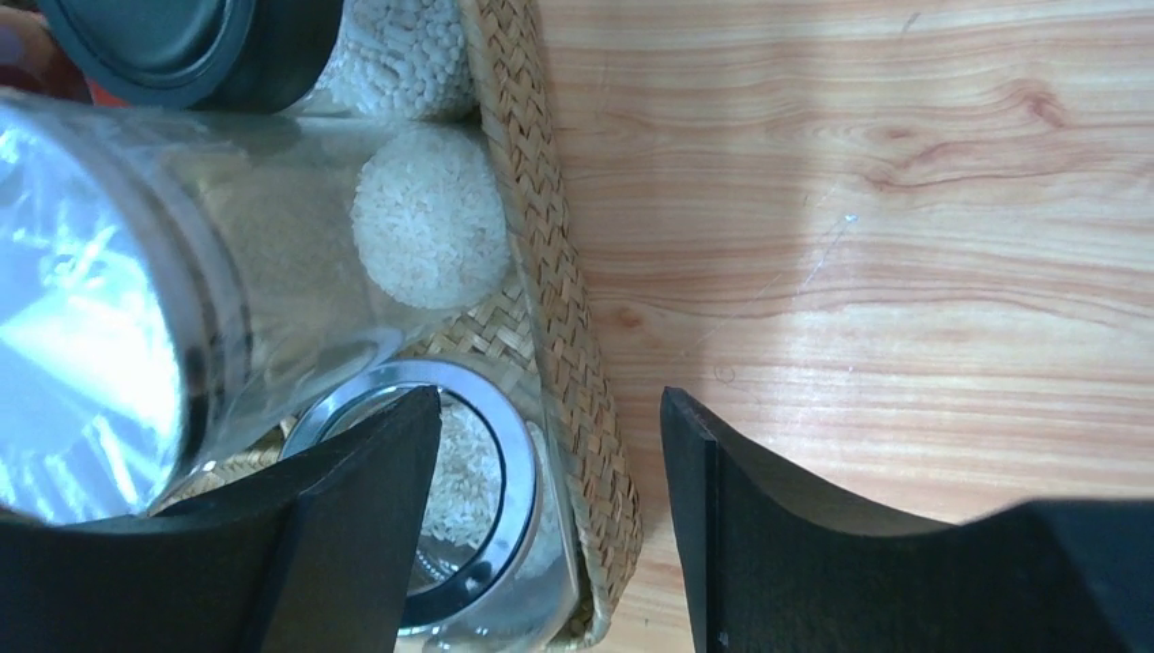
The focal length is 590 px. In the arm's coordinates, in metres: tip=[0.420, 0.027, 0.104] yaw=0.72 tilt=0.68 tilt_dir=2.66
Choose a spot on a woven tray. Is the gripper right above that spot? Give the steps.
Woven tray: pixel (546, 320)
Going straight down, the gripper lands at: (596, 347)
Offset right in the picture ≈ -0.008 m
Offset up in the picture ≈ 0.015 m
Picture right, in the arm's axes = (cos(yaw), sin(yaw)) = (cos(0.72), sin(0.72)) = (0.752, 0.659)
Picture up, in the arm's axes = (-sin(yaw), cos(yaw)) = (-0.659, 0.752)
Move = offset right × picture right + offset up × picture up = -0.008 × (0.752, 0.659) + 0.015 × (-0.659, 0.752) = (-0.016, 0.006) m
Target = tip + move = (0.420, 0.027) + (-0.016, 0.006) = (0.404, 0.033) m
Distance to move = √((-0.016)² + 0.006²) = 0.017 m
Lined up (within 0.02 m)? 0.017 < 0.02, so yes
